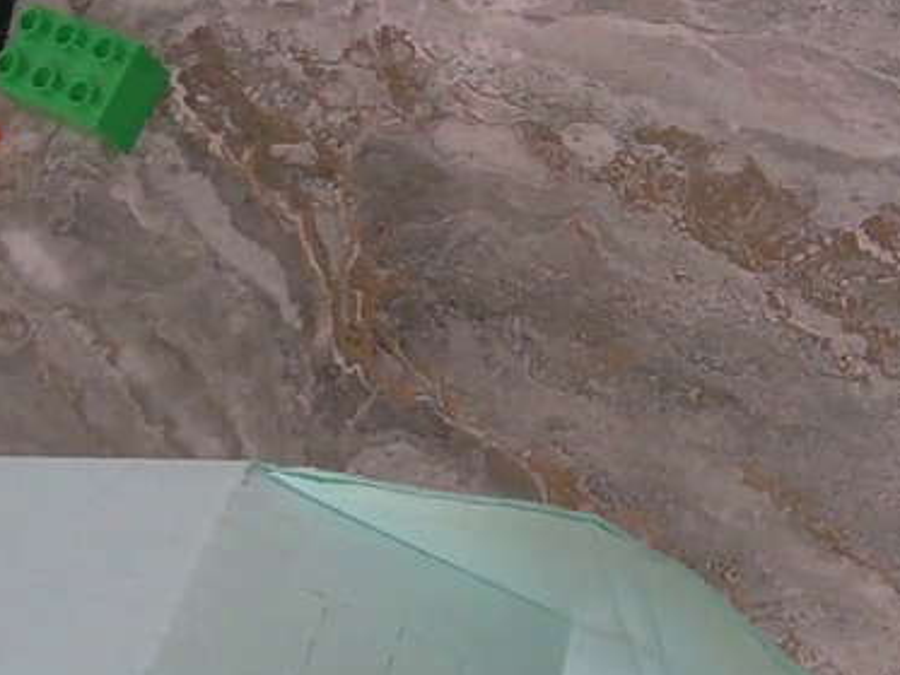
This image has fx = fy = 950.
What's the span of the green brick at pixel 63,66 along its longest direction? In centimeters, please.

Best guess, 5.2 centimeters.

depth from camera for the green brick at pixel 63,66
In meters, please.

Approximately 0.304 meters.

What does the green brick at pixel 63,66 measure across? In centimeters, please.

Just about 3.1 centimeters.

